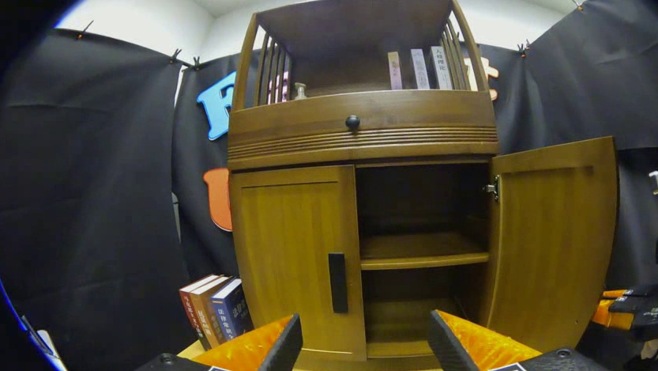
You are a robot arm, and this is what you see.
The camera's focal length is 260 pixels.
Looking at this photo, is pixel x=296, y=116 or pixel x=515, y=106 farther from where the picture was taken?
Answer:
It's pixel x=515, y=106.
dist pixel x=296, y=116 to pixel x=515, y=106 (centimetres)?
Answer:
101.8cm or so.
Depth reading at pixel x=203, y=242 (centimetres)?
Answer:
That's 101.1cm.
